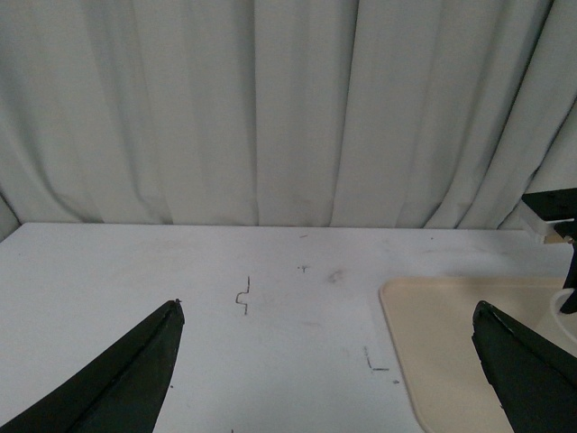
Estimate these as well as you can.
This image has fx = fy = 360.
- sensor-to-point <85, 35> distance (metres): 0.42
- depth reading for point <523, 266> (metres): 0.53
- closer to camera (point <34, 177> vs point <478, 327>): point <478, 327>
- point <426, 224>-point <279, 28> closer to camera: point <279, 28>
- point <109, 196> range from camera (metres): 0.56
